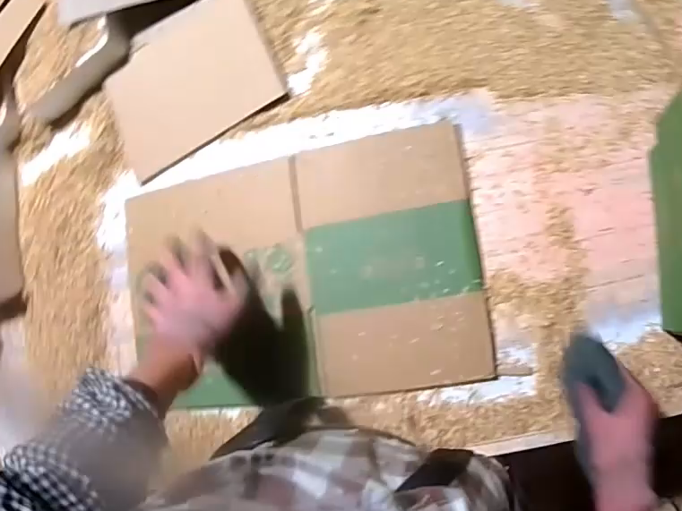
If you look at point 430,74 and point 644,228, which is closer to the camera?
point 644,228

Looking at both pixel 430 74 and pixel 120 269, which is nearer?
pixel 430 74

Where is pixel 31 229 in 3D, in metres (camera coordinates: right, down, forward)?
(-0.453, -0.040, 0.712)

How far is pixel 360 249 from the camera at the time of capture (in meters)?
0.580

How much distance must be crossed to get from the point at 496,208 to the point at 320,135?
8.32 inches

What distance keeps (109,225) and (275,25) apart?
334 mm

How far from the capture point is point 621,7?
0.518 metres

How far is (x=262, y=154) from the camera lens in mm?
620

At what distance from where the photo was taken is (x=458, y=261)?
0.545 metres

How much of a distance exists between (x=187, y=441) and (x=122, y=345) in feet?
0.494

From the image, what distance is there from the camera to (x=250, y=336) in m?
1.297

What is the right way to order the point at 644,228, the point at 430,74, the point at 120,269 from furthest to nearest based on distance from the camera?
the point at 120,269 > the point at 430,74 > the point at 644,228

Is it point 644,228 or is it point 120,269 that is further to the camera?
point 120,269

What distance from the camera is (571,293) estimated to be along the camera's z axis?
1.686 ft

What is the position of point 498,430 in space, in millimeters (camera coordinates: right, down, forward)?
(158, 177, 521)

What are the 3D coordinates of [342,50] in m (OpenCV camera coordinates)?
(0.000, -0.238, 0.609)

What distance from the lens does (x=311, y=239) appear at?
0.598 m

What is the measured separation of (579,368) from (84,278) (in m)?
0.605

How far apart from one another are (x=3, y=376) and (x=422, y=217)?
2.204ft

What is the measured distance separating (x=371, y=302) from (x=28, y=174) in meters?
0.567

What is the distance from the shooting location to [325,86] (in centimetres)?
61.0

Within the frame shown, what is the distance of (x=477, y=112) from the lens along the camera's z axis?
0.561m

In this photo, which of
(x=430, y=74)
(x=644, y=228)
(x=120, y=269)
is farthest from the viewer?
(x=120, y=269)
